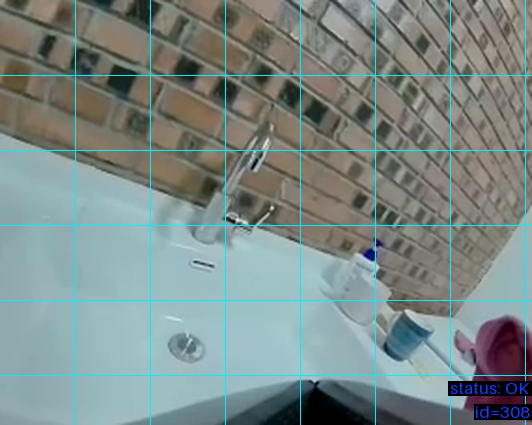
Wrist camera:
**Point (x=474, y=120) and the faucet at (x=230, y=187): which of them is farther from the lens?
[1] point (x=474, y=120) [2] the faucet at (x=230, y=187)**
1

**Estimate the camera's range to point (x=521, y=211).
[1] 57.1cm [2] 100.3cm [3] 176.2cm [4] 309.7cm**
2

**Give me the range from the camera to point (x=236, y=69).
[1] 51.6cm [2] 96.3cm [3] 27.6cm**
1

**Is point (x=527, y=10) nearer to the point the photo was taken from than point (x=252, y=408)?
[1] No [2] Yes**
1

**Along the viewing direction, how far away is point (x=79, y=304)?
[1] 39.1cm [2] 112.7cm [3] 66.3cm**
1

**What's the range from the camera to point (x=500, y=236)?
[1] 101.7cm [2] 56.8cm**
1

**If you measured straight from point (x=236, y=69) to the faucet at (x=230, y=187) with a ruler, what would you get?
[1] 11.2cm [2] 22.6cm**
2

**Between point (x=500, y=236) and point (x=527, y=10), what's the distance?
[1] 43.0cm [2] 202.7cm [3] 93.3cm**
3

